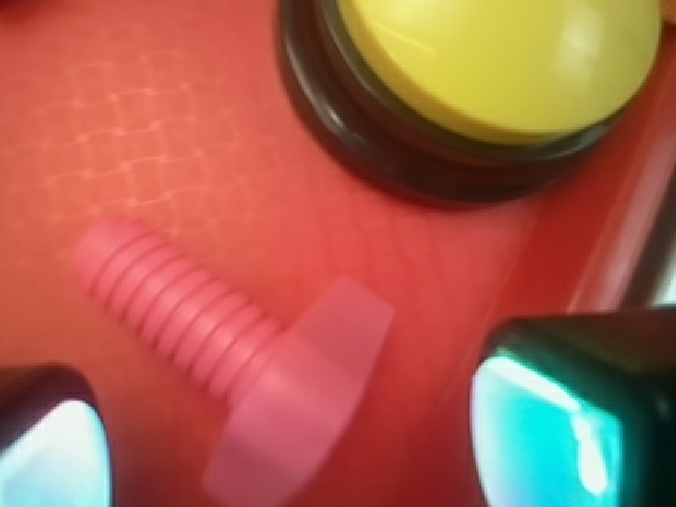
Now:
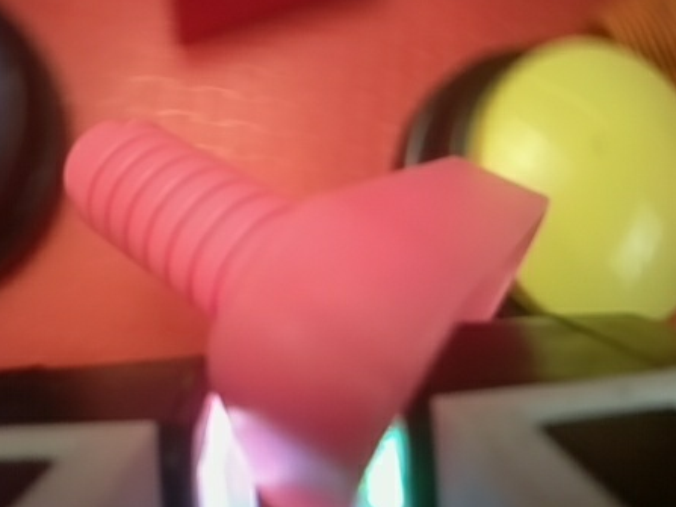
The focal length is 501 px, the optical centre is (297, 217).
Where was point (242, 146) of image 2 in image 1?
[99, 89]
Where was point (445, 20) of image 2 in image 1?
out of view
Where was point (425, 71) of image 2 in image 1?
out of view
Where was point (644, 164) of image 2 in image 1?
out of view
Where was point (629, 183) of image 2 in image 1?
out of view
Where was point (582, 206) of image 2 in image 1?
out of view
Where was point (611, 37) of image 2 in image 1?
out of view
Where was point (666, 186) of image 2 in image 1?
out of view
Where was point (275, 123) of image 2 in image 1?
[129, 52]
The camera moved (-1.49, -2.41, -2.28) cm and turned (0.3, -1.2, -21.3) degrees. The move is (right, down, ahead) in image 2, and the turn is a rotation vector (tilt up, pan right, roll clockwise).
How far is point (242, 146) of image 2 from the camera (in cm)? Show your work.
Same point in image 1: (99, 89)
Lens distortion: small
Corrected for the turn = (99, 89) rotated by (-0.3, 1.2, 21.3) degrees = (170, 32)
Shift in y = 32 - 146 = -114 px
Pixels from centre = 32 - 217 = -185 px
Depth = (focal length * move down - pixels from centre * move ahead) / shift = (501 * (-2.41) - (-185) * (-2.28)) / (-114) = (-1207.41 - 421.8) / (-114) = -1629.21 / (-114) = 14.3 cm
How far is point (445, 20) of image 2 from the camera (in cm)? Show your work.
Same point in image 1: out of view, so can't triangulate
Estimated depth ~ 15.6 cm
